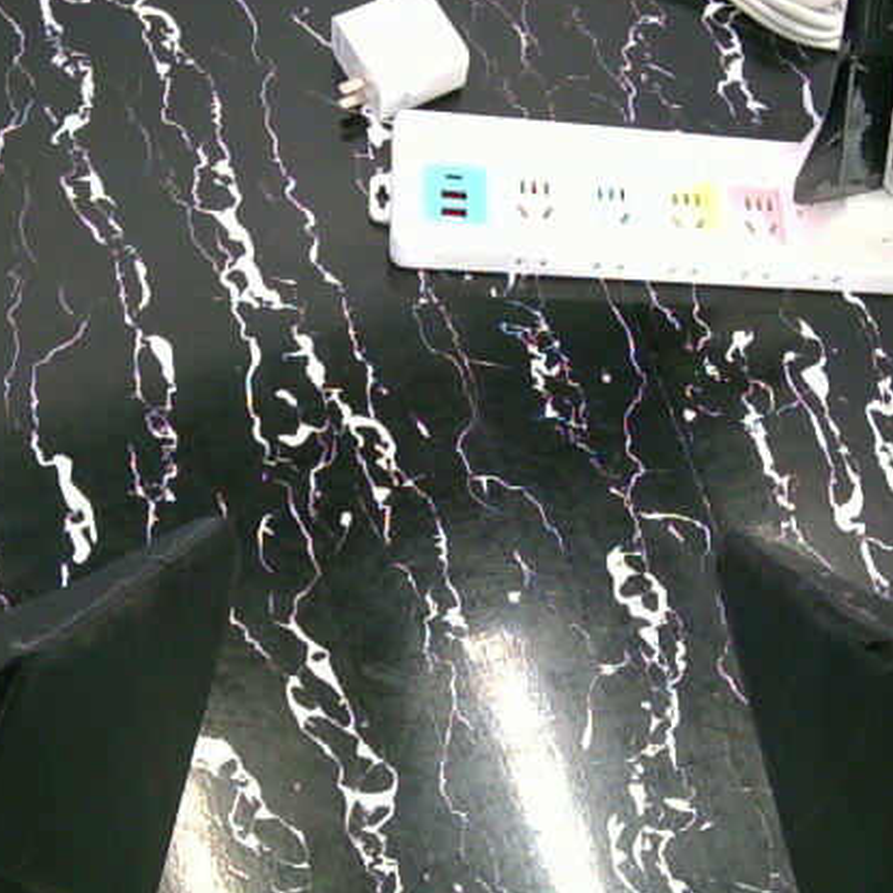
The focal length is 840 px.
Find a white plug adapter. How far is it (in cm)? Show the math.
Location: (397, 48)
Opposite edges: (347, 73), (452, 30)
Apparent size = sqrt((452 - 347)^2 + (73 - 30)^2) = 113 px
Actual size ≈ 6.2 cm
Distance = focal length * actual size / apparent size = 840 * 6.2 / 113 = 46.1 cm
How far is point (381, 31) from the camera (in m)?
0.444
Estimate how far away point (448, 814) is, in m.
0.382
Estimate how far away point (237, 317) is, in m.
0.426
